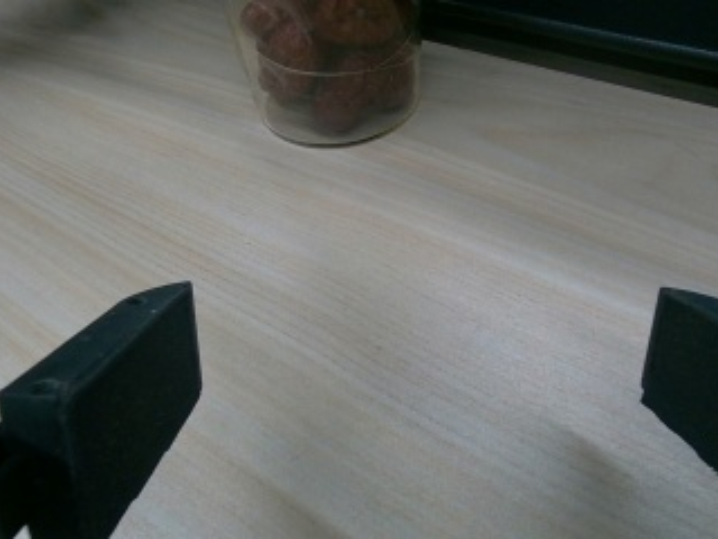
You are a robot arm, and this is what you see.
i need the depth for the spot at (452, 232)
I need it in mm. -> Approx. 150 millimeters
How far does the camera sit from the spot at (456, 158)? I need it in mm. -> Approx. 171 millimeters
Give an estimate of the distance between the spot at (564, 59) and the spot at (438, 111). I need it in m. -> Approx. 0.061 meters
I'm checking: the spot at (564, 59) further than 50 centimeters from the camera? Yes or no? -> No
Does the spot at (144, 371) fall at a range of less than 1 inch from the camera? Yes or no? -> No
